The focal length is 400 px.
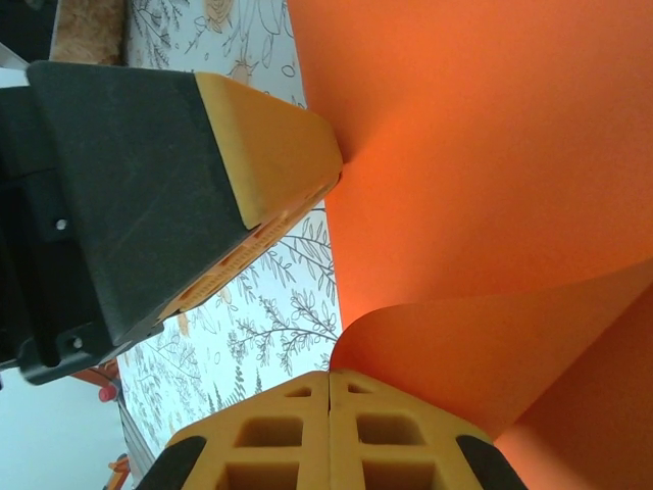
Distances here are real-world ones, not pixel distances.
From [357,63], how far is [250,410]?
8.7cm

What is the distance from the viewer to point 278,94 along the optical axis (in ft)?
0.447

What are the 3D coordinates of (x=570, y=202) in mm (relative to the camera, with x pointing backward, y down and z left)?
(-69, -7, -42)

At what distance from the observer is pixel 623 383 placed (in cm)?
6.6

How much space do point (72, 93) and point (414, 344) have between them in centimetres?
8.5

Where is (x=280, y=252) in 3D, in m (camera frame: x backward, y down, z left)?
(-0.154, 0.003, 0.018)

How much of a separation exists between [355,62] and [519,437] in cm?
9.6

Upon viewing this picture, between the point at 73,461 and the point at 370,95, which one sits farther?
the point at 73,461

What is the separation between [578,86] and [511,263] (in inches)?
1.31

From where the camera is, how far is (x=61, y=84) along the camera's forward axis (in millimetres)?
80

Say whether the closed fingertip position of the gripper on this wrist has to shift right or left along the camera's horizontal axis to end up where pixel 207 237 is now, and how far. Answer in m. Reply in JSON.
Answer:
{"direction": "left", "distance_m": 0.025}

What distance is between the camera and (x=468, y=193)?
0.085 m

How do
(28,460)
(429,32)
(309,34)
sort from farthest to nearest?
1. (28,460)
2. (309,34)
3. (429,32)

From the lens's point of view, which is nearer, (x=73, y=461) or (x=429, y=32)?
(x=429, y=32)

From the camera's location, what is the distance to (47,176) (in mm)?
83

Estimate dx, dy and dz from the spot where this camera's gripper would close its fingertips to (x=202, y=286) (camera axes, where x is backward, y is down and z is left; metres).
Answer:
(-0.002, -0.024, 0.030)

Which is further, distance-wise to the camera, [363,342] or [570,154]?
[363,342]

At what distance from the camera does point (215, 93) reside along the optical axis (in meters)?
0.083

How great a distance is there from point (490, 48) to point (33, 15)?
13.4 centimetres

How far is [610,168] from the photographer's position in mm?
65

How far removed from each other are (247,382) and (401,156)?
14.8 cm

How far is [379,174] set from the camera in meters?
0.106

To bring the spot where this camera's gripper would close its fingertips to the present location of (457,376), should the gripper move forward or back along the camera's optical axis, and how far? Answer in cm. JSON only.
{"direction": "back", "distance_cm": 2.0}

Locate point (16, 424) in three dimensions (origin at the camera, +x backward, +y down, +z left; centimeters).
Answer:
(-55.1, 24.8, 42.9)

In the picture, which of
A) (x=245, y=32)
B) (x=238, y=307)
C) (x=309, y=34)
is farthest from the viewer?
(x=238, y=307)

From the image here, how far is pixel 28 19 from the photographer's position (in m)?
0.120

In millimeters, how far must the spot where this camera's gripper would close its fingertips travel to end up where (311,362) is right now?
58
